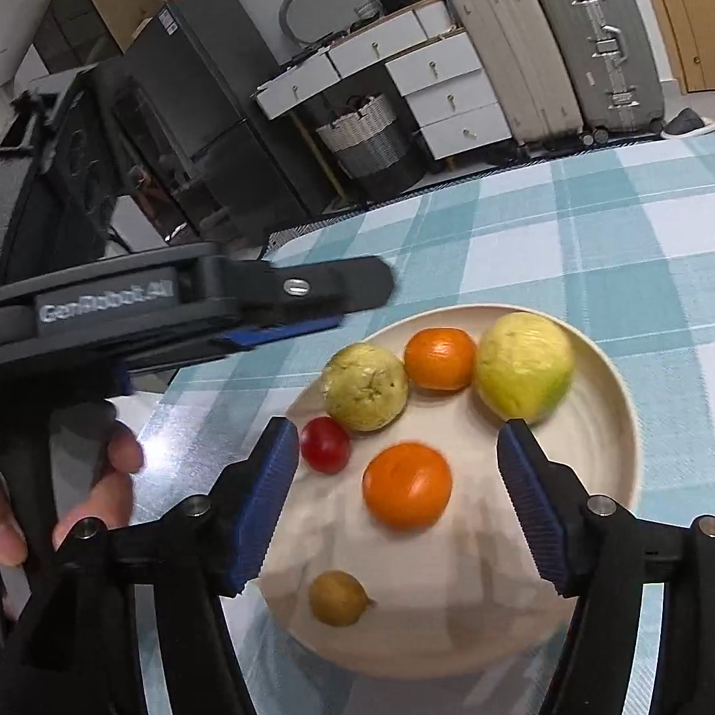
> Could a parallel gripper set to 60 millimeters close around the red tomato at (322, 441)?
Yes.
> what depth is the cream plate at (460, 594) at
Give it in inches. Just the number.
6
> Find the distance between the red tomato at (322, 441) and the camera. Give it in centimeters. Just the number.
21
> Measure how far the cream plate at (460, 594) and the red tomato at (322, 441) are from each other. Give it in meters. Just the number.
0.11
